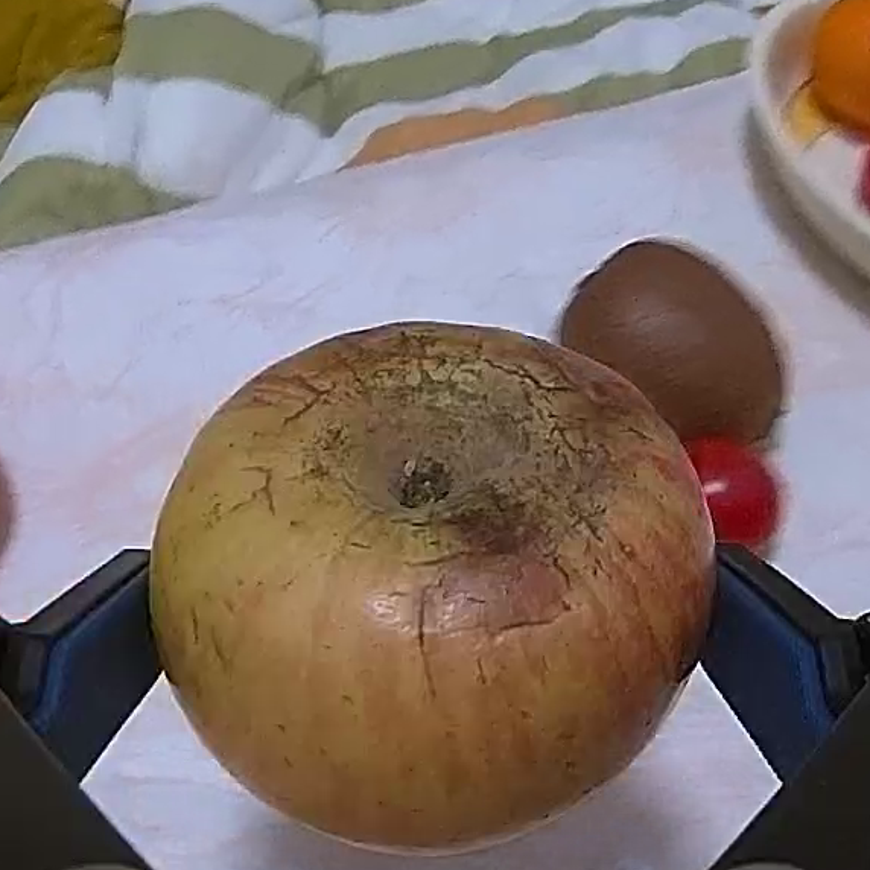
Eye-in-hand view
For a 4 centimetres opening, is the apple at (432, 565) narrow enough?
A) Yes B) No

B

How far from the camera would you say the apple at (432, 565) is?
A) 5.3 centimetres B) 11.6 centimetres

B

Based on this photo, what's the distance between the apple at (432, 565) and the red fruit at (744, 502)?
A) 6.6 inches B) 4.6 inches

A

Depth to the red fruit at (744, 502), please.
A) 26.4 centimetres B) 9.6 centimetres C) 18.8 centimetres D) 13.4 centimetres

A

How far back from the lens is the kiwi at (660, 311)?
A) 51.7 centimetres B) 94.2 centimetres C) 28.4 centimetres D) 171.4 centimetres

C

